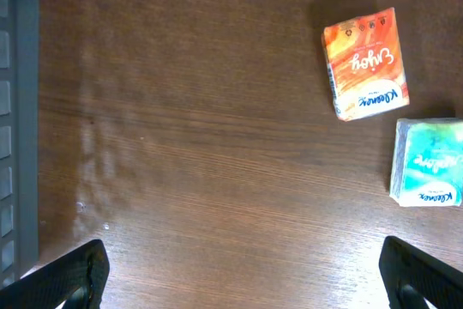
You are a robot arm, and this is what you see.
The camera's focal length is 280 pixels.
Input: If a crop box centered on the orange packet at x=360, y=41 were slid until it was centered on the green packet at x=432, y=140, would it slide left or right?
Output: Right
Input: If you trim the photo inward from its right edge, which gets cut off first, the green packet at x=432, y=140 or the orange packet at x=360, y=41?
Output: The green packet
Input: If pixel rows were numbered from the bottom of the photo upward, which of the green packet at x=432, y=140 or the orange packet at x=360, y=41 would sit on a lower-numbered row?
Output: The green packet
